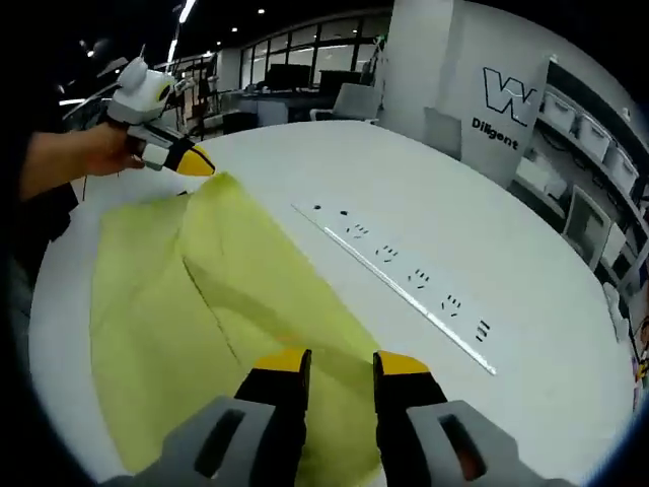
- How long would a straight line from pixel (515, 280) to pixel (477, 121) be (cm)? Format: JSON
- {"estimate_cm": 219.6}
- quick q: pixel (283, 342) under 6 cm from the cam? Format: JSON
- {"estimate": false}
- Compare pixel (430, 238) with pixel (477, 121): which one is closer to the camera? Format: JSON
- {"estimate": "pixel (430, 238)"}
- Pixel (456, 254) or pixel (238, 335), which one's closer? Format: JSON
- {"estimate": "pixel (238, 335)"}
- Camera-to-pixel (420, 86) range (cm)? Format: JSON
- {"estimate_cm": 150.1}
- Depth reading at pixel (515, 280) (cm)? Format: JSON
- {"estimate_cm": 21.4}
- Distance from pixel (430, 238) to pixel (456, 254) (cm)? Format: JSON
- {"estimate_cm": 3.8}
